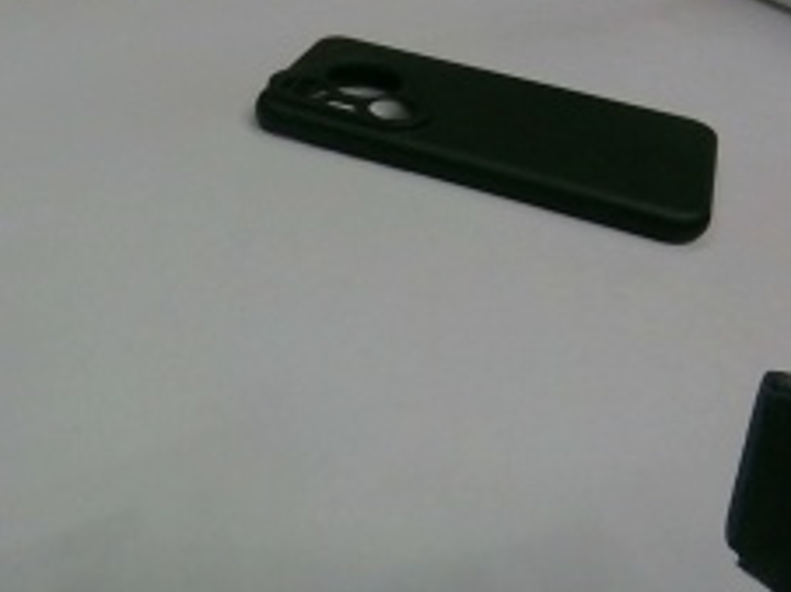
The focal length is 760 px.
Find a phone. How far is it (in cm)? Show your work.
Location: (600, 159)
Opposite edges: (270, 79), (711, 189)
Size in pixels = √((711 − 270)² + (189 − 79)²) = 455 px
Real size ≈ 16.3 cm
Depth = focal length × real size ÷ size in pixels = 760 × 16.3 ÷ 455 = 27.2 cm
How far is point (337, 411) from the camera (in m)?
0.192
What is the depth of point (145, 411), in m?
0.189
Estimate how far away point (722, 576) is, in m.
0.165
